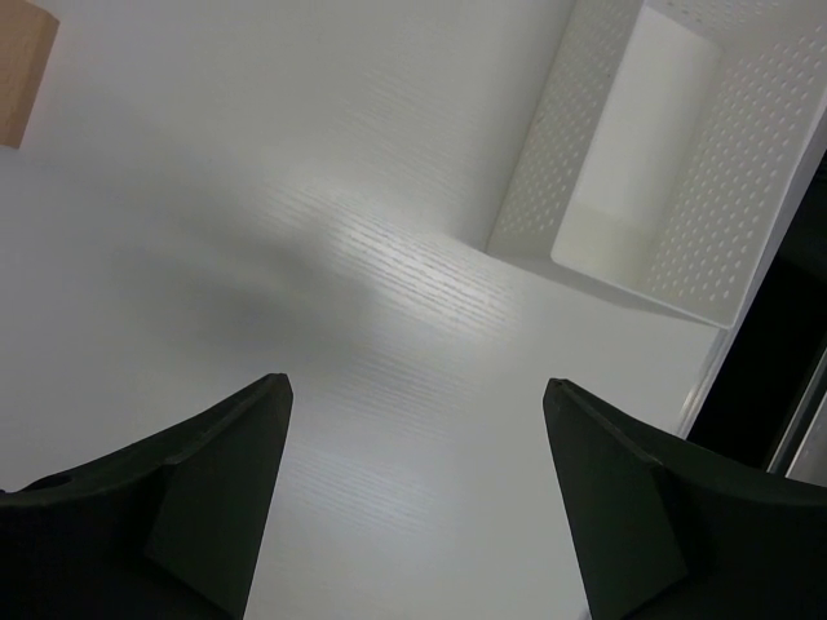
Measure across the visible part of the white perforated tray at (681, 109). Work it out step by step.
True size ~ 15.0 cm
Edge pixels: (546, 88), (793, 176)
Size in the image = sqrt((793 - 546)**2 + (176 - 88)**2) = 262 px
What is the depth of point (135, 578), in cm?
7.0
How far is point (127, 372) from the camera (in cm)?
31.0
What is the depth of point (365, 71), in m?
0.312
